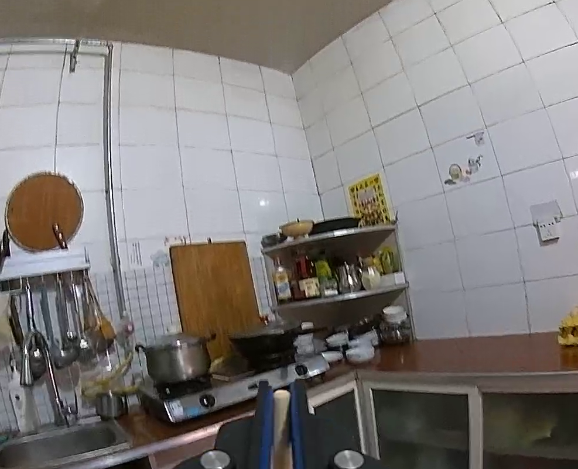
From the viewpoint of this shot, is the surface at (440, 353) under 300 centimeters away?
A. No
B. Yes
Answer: B
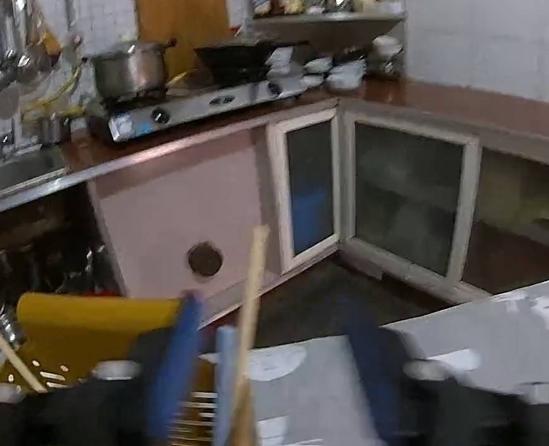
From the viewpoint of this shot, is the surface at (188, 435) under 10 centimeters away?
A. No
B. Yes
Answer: A
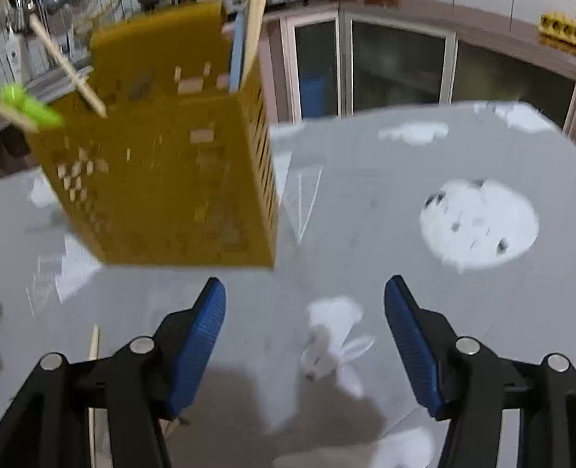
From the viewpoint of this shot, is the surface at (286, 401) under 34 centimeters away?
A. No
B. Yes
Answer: B
